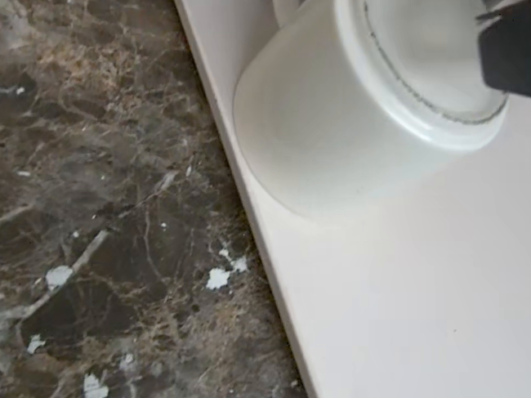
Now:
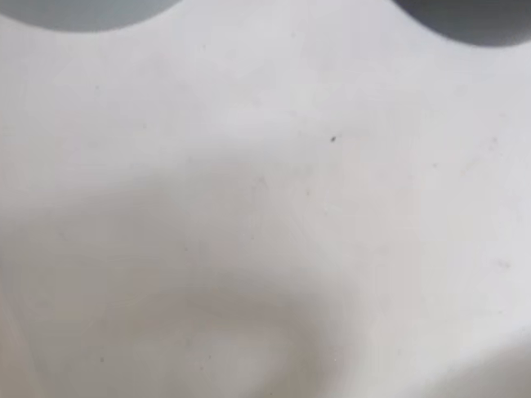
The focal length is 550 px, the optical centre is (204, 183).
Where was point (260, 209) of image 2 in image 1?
hidden
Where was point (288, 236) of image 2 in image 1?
hidden
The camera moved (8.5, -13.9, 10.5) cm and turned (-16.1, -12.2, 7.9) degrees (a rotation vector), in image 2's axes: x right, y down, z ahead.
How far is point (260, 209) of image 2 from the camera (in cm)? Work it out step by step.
In image 1: hidden, so can't triangulate
Depth ≈ 13.1 cm
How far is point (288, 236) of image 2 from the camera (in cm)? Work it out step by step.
In image 1: hidden, so can't triangulate
Depth ≈ 13.2 cm
